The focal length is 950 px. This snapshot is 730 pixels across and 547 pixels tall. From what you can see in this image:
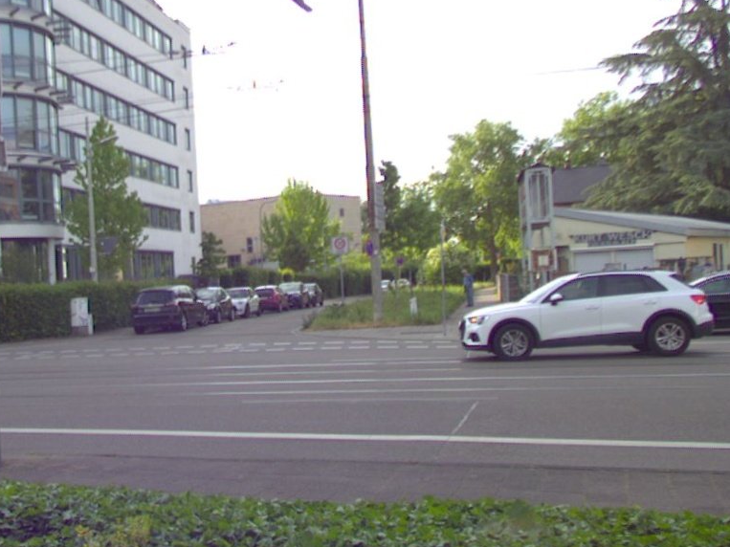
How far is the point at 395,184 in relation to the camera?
40377mm

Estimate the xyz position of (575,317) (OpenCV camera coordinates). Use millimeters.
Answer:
(3701, 791, 18481)

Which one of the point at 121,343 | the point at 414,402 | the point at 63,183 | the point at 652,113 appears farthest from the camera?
the point at 652,113

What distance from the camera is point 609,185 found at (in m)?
80.9

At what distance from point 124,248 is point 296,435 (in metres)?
31.4

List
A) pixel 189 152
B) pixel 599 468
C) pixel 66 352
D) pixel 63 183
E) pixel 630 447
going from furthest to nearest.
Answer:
pixel 189 152
pixel 63 183
pixel 66 352
pixel 630 447
pixel 599 468

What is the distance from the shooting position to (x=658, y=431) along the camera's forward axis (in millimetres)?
10707

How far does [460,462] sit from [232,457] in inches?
91.0

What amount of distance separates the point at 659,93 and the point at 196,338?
60903 millimetres

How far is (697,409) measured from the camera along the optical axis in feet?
39.3

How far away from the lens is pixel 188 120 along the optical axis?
240ft

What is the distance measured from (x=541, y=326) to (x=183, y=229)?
54.3 meters

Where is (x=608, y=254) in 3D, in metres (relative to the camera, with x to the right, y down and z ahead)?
(10.38, -0.75, 45.20)

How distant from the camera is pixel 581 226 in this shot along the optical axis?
150 feet

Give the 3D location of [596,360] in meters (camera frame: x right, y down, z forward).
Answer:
(4.06, 1.54, 18.42)

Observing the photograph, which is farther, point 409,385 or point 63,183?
point 63,183

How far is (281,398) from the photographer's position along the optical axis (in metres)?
14.3

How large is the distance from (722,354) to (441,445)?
33.0 ft

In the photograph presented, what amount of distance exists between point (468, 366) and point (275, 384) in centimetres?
384

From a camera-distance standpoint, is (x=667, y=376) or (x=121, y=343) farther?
(x=121, y=343)

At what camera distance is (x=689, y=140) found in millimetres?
75598

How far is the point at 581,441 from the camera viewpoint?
10.2m

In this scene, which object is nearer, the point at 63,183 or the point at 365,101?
the point at 365,101
